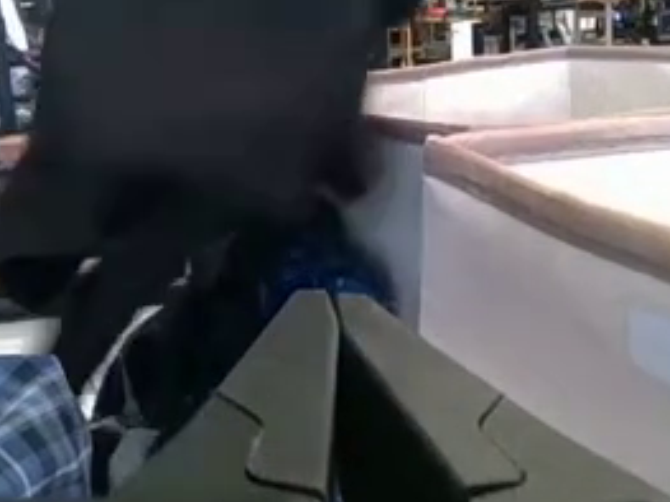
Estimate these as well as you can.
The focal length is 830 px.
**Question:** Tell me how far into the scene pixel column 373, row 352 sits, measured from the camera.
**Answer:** 88 millimetres

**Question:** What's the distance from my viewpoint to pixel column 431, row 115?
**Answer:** 634 millimetres

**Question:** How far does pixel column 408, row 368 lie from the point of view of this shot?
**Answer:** 84 millimetres

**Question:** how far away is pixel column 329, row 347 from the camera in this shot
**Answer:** 91 millimetres

